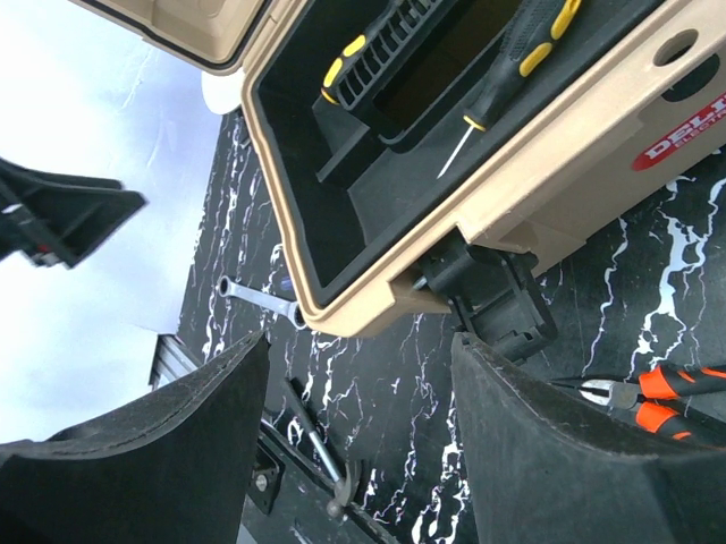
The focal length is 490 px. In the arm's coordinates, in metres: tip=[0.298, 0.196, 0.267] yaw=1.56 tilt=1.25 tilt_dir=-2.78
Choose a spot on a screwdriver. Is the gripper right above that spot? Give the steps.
Screwdriver: pixel (522, 53)
Where the gripper would land: (534, 353)
Error right in the image: about 0.008 m (measured in the arm's xy plane; from this camera angle, the point appears left of the landing spot)
Error up in the image: about 0.147 m
Image right, in the arm's axes = (cos(yaw), sin(yaw)) = (cos(1.56), sin(1.56)) = (0.011, 1.000)
Image up, in the arm's axes = (-sin(yaw), cos(yaw)) = (-1.000, 0.011)
Move = error right * image right + error up * image up = 0.008 * (0.011, 1.000) + 0.147 * (-1.000, 0.011) = (-0.147, 0.010) m
Target = tip + move = (0.298, 0.196) + (-0.147, 0.010) = (0.151, 0.206) m
Distance to move = sqrt((-0.147)^2 + 0.010^2) = 0.147 m
Lined up (within 0.02 m)? 0.147 >= 0.02, so no
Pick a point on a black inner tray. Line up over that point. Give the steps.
Black inner tray: pixel (362, 203)
Where the gripper would land: (534, 353)
Error right in the image: about -0.127 m
Error up in the image: about 0.111 m
Image right, in the arm's axes = (cos(yaw), sin(yaw)) = (cos(1.56), sin(1.56)) = (0.011, 1.000)
Image up, in the arm's axes = (-sin(yaw), cos(yaw)) = (-1.000, 0.011)
Move = error right * image right + error up * image up = -0.127 * (0.011, 1.000) + 0.111 * (-1.000, 0.011) = (-0.112, -0.126) m
Target = tip + move = (0.298, 0.196) + (-0.112, -0.126) = (0.186, 0.070) m
Distance to move = sqrt((-0.112)^2 + (-0.126)^2) = 0.169 m
Lined up already (within 0.02 m)? 0.169 >= 0.02, so no
